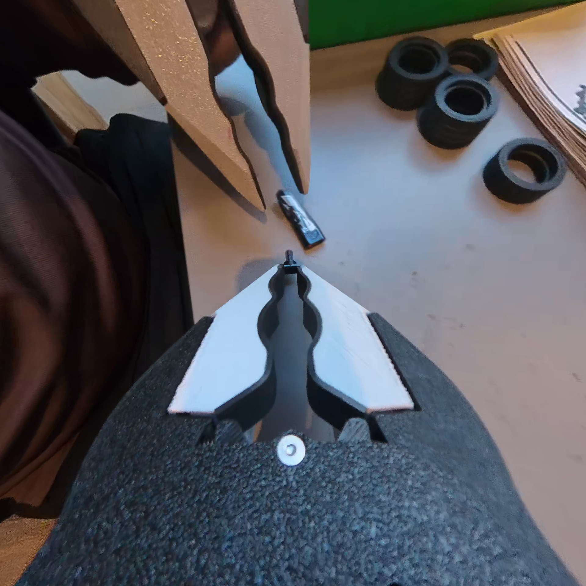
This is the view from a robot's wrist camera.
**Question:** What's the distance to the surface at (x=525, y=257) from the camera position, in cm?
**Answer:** I'd say 15.9cm.

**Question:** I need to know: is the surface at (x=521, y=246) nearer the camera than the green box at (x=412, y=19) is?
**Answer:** Yes.

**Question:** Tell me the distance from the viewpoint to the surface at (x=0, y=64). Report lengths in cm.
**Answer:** 20.4cm or so.

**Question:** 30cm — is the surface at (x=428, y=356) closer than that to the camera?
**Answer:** Yes.

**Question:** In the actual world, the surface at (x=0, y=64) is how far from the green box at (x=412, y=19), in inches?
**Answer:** My estimate is 13.4in.

